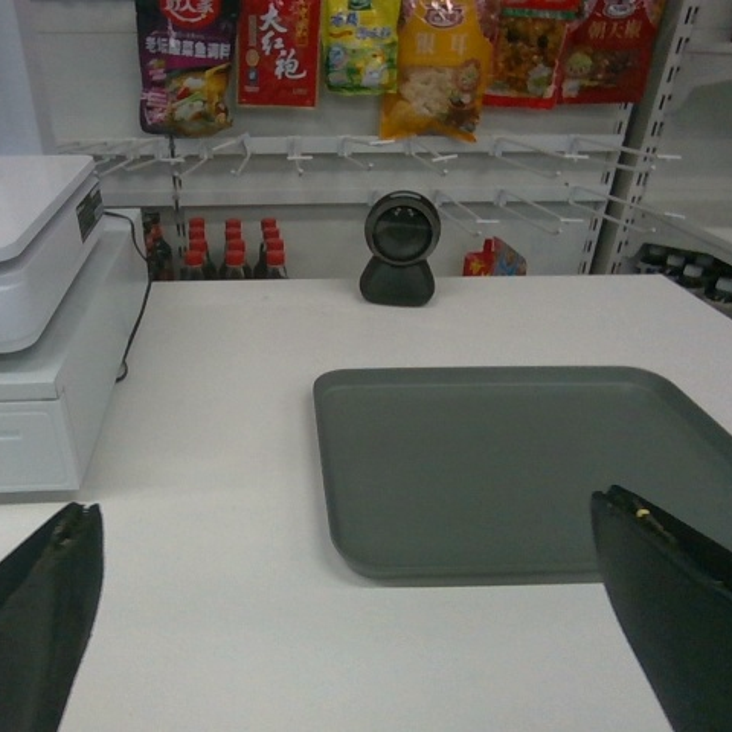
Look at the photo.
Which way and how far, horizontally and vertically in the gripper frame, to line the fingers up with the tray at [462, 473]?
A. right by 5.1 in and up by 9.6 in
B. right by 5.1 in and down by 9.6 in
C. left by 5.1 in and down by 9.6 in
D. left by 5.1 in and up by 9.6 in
B
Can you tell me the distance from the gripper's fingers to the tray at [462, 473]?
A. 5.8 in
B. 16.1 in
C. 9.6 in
B
